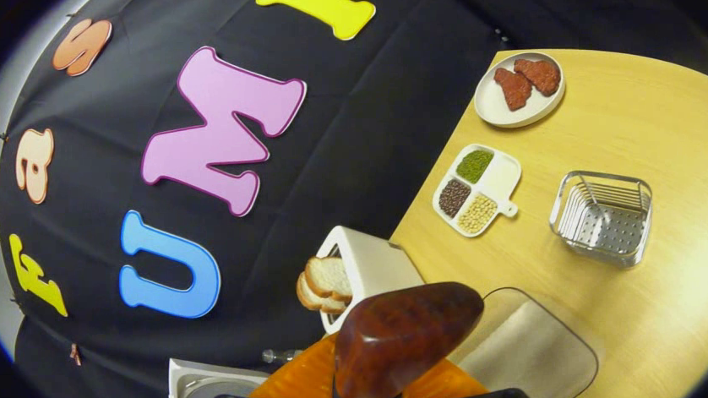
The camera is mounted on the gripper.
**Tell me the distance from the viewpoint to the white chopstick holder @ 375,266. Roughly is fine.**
approx. 415 mm

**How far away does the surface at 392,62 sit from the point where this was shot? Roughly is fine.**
approx. 588 mm

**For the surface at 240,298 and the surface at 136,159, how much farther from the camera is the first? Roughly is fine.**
approx. 164 mm

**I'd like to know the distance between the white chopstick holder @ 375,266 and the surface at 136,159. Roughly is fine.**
approx. 602 mm

